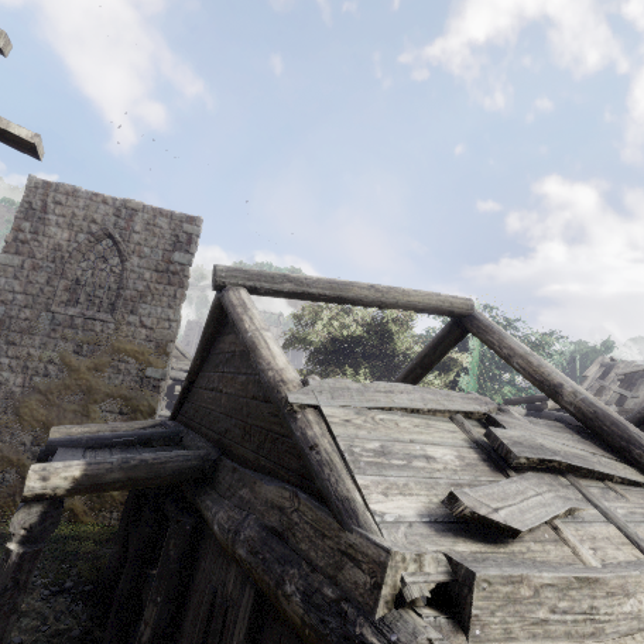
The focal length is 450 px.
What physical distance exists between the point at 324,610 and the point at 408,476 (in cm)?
123

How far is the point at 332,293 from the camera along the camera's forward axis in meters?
7.84

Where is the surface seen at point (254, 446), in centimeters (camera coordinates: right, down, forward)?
(-81, 147, 560)

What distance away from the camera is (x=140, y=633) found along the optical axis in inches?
249

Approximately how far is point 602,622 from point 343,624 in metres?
1.93

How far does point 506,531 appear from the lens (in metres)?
3.63

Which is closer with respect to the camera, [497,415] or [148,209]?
[497,415]

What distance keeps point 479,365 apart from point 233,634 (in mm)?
31457

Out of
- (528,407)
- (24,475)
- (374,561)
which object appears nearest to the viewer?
(374,561)

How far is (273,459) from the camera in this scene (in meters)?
5.05

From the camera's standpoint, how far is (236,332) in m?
6.32

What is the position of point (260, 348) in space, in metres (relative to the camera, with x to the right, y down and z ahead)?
(-0.76, 0.30, 5.64)

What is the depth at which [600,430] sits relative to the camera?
650 cm

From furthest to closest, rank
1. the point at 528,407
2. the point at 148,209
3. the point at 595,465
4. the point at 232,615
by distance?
the point at 528,407
the point at 148,209
the point at 595,465
the point at 232,615

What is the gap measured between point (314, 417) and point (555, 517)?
2278 millimetres

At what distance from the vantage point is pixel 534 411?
2691cm

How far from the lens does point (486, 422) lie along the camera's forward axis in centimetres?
571

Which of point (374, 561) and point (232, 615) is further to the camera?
point (232, 615)

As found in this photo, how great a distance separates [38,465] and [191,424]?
3044 mm

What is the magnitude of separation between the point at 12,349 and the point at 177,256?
19.6ft

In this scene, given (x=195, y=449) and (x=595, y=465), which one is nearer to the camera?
(x=595, y=465)

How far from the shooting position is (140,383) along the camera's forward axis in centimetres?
1548

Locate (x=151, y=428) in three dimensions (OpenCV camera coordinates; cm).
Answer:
(-390, 239, 1056)
